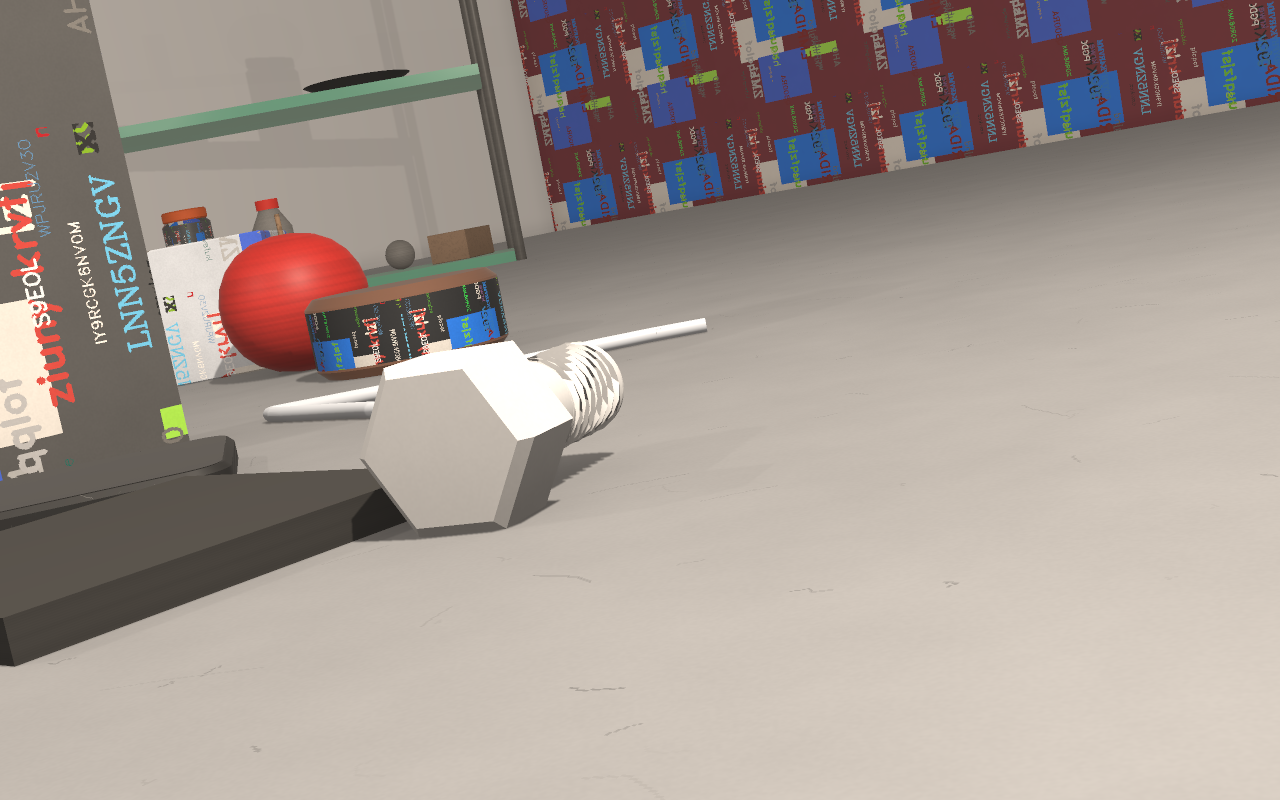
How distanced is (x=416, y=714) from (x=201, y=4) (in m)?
3.76

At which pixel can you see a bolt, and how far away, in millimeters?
[484, 430], 266 millimeters

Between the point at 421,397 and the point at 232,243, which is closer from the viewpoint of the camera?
the point at 421,397

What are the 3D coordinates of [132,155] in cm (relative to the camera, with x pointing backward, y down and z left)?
(-348.5, -55.3, 114.8)

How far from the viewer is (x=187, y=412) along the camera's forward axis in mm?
640

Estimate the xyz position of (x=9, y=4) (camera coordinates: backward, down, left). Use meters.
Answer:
(-0.468, -0.120, 0.191)

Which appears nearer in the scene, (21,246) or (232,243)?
(21,246)

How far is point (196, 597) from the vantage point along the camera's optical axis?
0.853ft

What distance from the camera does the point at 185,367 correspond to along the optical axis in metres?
0.81

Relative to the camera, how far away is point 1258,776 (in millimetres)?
119

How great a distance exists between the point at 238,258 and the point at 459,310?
150 millimetres

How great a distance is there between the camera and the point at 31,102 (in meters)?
0.47

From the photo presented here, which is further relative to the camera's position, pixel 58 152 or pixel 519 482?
pixel 58 152

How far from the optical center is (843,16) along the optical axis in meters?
3.86

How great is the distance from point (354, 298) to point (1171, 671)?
0.53 meters

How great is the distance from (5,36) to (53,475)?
0.14 metres

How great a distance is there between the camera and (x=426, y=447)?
27.1 centimetres

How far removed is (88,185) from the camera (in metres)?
0.48
